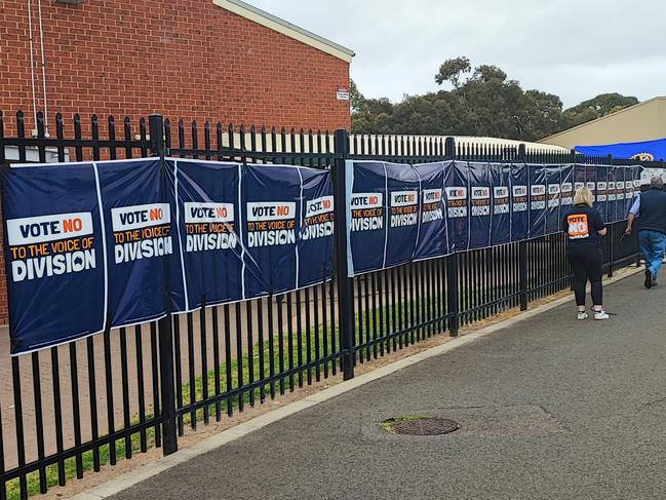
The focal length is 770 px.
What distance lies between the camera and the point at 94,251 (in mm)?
4609

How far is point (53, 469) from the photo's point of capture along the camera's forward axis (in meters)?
5.62

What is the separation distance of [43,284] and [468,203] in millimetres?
6462

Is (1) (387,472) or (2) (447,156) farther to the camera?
(2) (447,156)

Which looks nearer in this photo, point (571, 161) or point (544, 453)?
point (544, 453)

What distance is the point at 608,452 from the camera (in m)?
5.15

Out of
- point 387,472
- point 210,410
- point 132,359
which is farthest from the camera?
point 132,359

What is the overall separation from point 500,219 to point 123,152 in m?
5.58

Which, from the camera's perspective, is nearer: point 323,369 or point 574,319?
point 323,369

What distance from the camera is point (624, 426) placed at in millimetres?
5676

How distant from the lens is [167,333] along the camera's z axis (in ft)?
17.5

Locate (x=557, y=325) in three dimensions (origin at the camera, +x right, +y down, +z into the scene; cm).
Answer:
(294, 99, 1004)

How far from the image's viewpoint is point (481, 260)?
10.3 metres

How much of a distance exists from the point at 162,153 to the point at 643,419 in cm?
407

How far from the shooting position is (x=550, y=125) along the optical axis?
60938 mm

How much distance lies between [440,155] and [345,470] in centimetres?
518

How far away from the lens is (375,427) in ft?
19.3

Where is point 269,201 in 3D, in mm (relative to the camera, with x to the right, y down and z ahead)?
(-520, -394, 6277)

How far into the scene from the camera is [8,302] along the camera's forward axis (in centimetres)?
419

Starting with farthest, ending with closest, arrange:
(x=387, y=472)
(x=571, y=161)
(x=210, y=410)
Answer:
(x=571, y=161) → (x=210, y=410) → (x=387, y=472)

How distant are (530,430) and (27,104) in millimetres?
9326

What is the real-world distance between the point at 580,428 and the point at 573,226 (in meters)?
5.29

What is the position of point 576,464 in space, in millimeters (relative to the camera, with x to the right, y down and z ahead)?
(1560, 1376, 4930)
